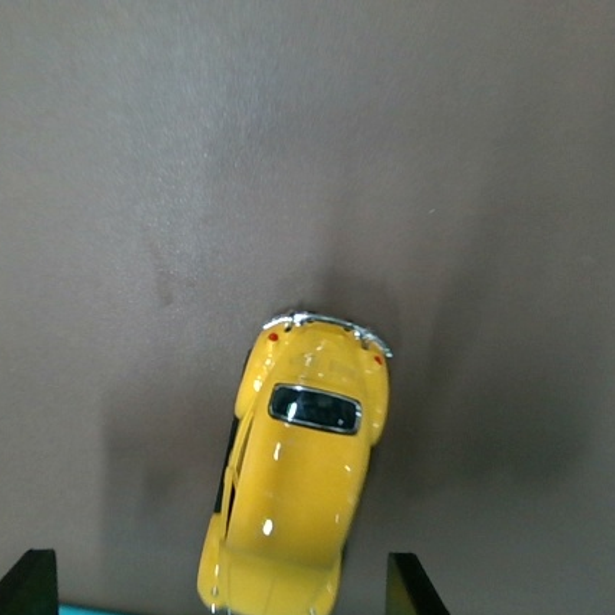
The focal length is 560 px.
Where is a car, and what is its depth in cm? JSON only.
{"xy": [314, 388], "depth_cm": 15.0}
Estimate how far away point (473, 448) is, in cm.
18.5
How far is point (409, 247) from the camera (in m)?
0.17
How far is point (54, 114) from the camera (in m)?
0.17
